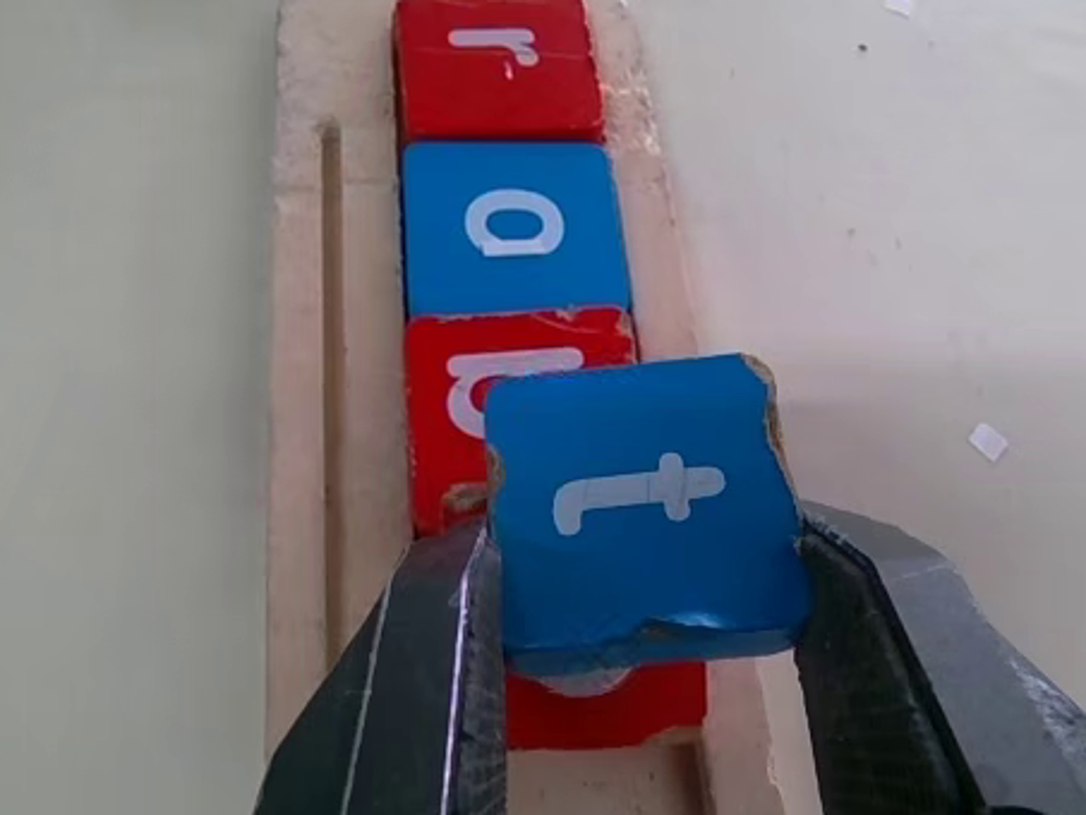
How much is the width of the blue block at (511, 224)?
3.2 cm
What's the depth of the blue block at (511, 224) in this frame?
13.9 cm
